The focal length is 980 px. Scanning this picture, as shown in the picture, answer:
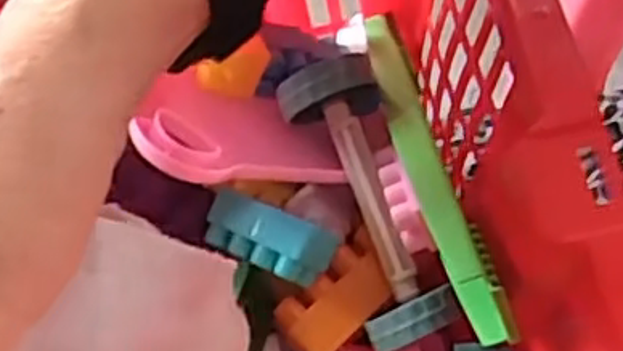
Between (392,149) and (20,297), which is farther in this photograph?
(392,149)

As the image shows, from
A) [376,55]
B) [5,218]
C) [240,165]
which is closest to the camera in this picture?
[5,218]

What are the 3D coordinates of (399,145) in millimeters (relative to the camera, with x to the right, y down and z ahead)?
(33, -11, 366)

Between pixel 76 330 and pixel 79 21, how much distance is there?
7.3 centimetres

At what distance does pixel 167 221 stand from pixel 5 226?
0.188m

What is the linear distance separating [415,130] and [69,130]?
0.569 ft

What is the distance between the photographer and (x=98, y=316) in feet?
0.783

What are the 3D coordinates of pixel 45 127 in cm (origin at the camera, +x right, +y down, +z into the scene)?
(-5.7, -1.0, 21.5)

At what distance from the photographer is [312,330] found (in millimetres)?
369

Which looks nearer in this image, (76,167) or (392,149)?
(76,167)

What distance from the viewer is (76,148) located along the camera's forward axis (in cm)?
21.8

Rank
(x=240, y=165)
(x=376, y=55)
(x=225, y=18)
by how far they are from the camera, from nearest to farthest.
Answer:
(x=225, y=18) < (x=240, y=165) < (x=376, y=55)

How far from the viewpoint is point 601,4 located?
49.7 centimetres

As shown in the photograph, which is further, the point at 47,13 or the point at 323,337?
the point at 323,337

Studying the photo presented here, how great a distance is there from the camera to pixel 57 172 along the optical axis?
21.4 centimetres

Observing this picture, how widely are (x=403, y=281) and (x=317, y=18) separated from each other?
5.23 inches

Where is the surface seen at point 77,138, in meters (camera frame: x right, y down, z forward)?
(-0.051, -0.008, 0.219)

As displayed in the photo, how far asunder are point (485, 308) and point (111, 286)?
0.433 ft

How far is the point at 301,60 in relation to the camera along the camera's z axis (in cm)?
40.0

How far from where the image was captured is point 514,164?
0.293 metres

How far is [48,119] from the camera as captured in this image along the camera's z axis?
21.5 cm

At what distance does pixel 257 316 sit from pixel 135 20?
0.576 ft

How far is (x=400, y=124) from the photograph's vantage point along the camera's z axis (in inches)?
14.49
